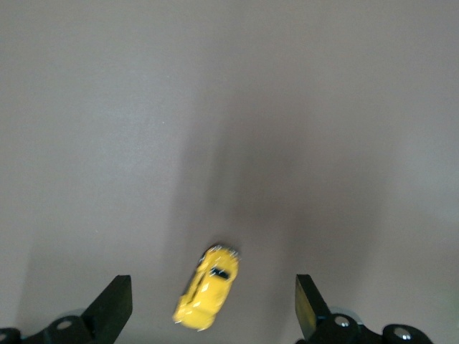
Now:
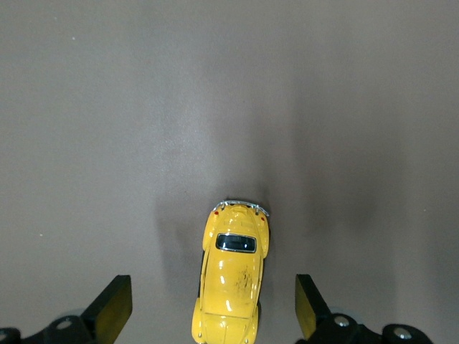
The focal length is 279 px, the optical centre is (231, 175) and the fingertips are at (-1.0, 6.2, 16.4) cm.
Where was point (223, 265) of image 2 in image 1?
[208, 285]
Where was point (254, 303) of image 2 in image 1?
[220, 306]
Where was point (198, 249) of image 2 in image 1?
[193, 263]
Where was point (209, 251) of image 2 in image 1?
[204, 275]
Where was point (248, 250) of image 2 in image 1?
[227, 277]
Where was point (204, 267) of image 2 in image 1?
[197, 280]
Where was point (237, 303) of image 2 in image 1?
[210, 306]
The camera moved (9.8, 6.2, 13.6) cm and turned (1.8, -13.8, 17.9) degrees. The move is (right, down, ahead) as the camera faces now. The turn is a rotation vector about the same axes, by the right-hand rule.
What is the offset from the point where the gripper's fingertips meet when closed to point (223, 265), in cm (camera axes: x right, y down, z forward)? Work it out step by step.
Same point in image 1: (208, 285)
Lens distortion: small
Corrected for the turn = (208, 285) rotated by (-1.8, 13.8, -17.9) degrees = (313, 289)
Shift in x = 313 − 223 = 90 px
Pixels from centre = 313 − 231 = 82 px
Depth = (focal length × move right − pixels from centre × move ahead) ÷ shift = (279 × 9.8 − 82 × 13.6) ÷ 90 = (2734.2 − 1115.2) ÷ 90 = 1619 ÷ 90 = 18.0 cm
Right of the camera = (x − centre x) × depth ÷ focal length = (223 − 231) × 18.0 ÷ 279 = -0.5 cm
Down from the camera = (y − centre y) × depth ÷ focal length = (265 − 175) × 18.0 ÷ 279 = 5.8 cm
Offset = (right, down, depth) − fingertips = (-0.5, 5.8, 18.0) − (-1.0, 6.2, 16.4) = (0.5, -0.4, 1.6) cm
If I closed now, would that point be between the fingertips? no
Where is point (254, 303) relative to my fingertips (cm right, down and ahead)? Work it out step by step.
Same point in image 1: (220, 306)
Lens distortion: small
Corrected for the turn = (220, 306) rotated by (-1.8, 13.8, -17.9) degrees = (332, 308)
Shift in x = 332 − 254 = 78 px
Pixels from centre = 332 − 231 = 101 px
Depth = (focal length × move right − pixels from centre × move ahead) ÷ shift = (279 × 9.8 − 101 × 13.6) ÷ 78 = (2734.2 − 1373.6) ÷ 78 = 1360.6 ÷ 78 = 17.4 cm
Right of the camera = (x − centre x) × depth ÷ focal length = (254 − 231) × 17.4 ÷ 279 = 1.4 cm
Down from the camera = (y − centre y) × depth ÷ focal length = (303 − 175) × 17.4 ÷ 279 = 8.0 cm
Offset = (right, down, depth) − fingertips = (1.4, 8.0, 17.4) − (-1.0, 6.2, 16.4) = (2.4, 1.8, 1.0) cm
If I closed now, would that point be between the fingertips? no
